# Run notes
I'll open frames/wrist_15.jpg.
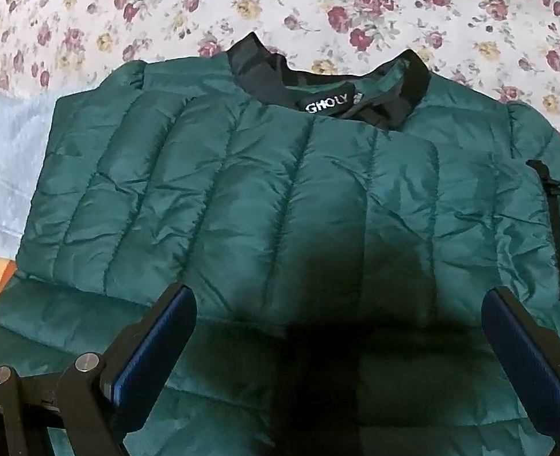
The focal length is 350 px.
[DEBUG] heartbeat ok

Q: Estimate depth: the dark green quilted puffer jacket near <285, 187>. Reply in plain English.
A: About 8.6 in from the camera.
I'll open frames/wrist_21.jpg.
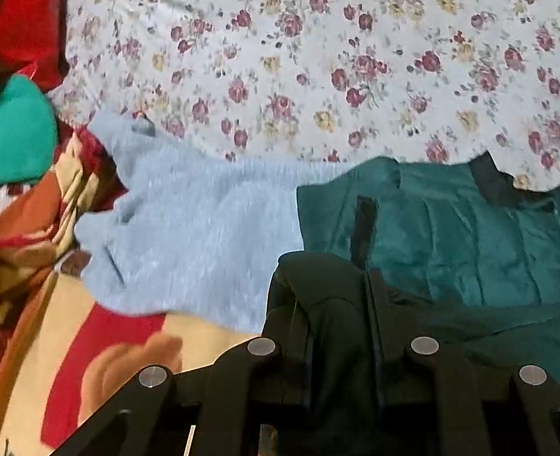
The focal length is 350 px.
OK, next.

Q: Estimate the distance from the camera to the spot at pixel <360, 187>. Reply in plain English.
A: Its depth is about 12.9 in.
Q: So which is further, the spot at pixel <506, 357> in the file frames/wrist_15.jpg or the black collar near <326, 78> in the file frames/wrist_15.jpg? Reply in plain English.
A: The black collar near <326, 78> in the file frames/wrist_15.jpg is farther.
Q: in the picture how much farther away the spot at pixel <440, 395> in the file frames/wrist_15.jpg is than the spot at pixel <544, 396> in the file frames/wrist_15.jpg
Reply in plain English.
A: Just about 4.1 in.
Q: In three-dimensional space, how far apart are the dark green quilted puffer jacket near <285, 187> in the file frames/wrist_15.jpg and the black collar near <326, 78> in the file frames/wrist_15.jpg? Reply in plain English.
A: About 5.3 in, straight-line.
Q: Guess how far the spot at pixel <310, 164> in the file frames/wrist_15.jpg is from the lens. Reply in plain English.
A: Roughly 8.9 in from the viewpoint.
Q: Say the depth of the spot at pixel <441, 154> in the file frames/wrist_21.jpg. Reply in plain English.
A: I'd say 14.8 in.
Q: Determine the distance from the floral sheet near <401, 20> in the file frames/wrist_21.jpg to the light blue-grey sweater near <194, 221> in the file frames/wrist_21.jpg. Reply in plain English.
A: 13.0 in or so.
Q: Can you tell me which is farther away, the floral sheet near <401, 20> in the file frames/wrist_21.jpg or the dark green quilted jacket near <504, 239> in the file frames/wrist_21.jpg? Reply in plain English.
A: The floral sheet is the more distant one.
